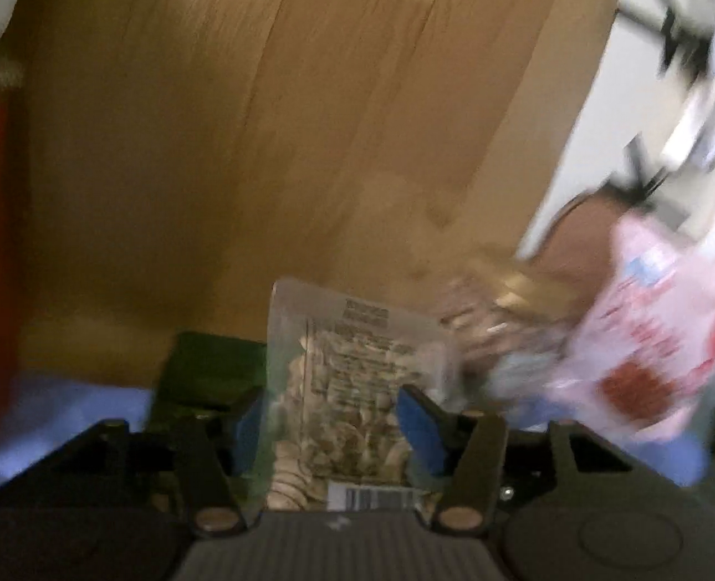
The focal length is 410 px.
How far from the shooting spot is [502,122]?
284mm

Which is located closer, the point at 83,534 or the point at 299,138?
the point at 83,534

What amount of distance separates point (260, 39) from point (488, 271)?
0.222 meters

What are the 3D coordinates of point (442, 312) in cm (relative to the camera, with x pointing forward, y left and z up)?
(33.4, -7.0, -1.8)

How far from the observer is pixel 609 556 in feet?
0.146

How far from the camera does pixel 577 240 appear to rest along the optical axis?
365mm

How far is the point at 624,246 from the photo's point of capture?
360 mm

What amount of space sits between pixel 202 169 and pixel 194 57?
7.4cm

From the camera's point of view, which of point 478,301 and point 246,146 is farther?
point 478,301

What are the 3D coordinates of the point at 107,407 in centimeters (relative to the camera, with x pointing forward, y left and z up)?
(23.5, 16.9, -7.9)

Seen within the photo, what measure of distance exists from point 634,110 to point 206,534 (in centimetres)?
45.7

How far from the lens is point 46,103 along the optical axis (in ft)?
0.600

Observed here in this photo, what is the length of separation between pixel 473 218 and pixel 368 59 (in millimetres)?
158

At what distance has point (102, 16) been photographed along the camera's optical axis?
16.7 centimetres

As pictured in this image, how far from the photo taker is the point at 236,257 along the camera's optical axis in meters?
0.290

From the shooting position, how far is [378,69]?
9.34 inches

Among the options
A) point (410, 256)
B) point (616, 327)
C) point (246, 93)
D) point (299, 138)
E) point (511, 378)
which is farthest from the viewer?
point (616, 327)
